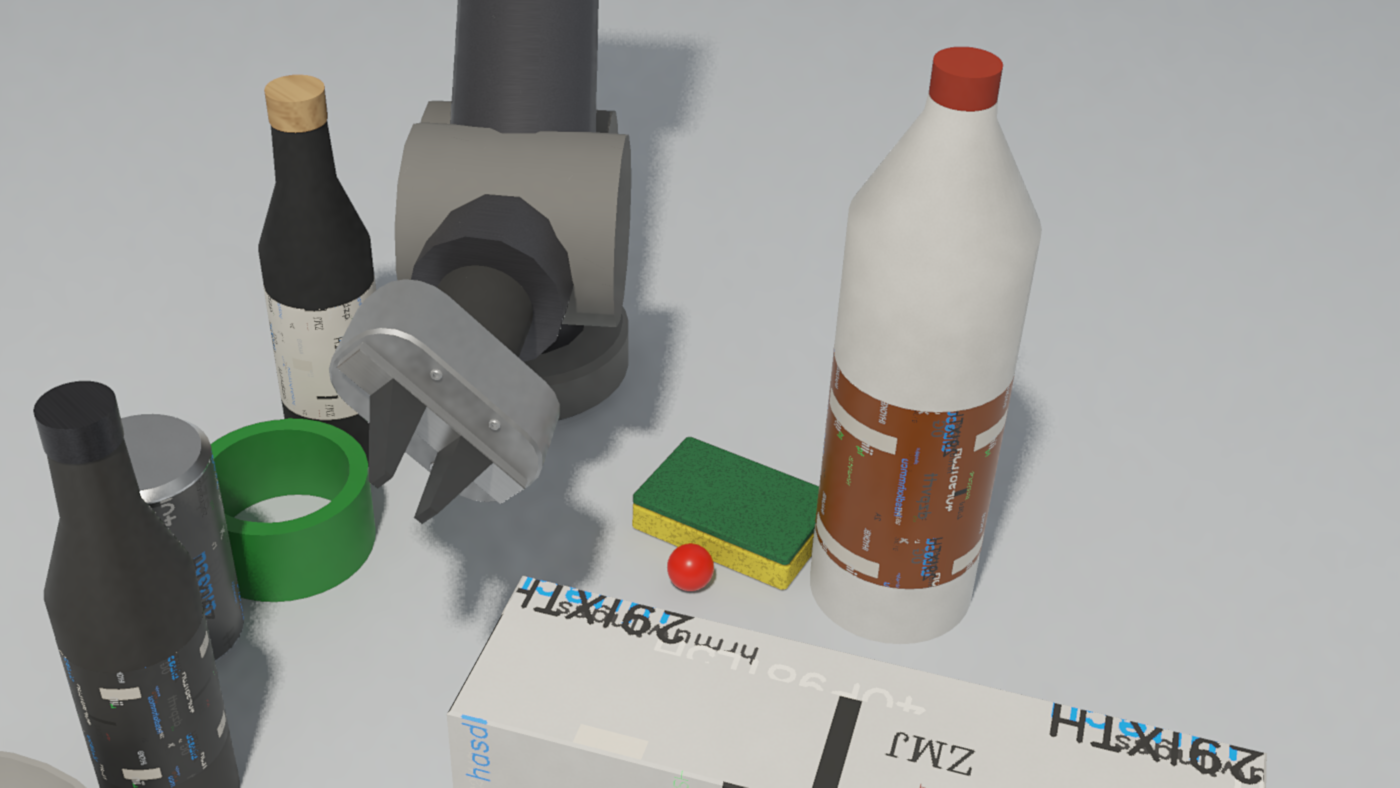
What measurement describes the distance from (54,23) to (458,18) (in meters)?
0.689

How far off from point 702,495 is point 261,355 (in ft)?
1.041

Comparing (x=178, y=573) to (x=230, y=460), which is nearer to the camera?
(x=178, y=573)

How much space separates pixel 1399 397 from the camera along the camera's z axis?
103.6cm

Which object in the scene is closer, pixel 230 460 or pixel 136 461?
pixel 136 461

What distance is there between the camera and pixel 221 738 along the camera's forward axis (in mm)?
728

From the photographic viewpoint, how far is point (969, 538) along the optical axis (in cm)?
82.1

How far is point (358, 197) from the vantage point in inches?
46.61

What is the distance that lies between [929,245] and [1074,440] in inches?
12.74

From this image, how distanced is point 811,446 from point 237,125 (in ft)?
1.854

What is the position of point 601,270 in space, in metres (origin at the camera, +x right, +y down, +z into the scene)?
(-0.048, -0.060, 0.786)

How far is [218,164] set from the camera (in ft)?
3.983

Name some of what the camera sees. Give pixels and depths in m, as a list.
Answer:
- bottle [923, 363]: 0.740 m

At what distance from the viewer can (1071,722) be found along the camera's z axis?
0.416 meters

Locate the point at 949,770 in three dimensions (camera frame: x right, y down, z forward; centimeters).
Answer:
(6.2, 9.3, 40.2)

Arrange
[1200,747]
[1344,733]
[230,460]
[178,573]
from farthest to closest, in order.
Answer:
1. [230,460]
2. [1344,733]
3. [178,573]
4. [1200,747]

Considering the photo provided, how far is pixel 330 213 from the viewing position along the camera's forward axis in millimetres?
853

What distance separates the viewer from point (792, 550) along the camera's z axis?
34.16 inches
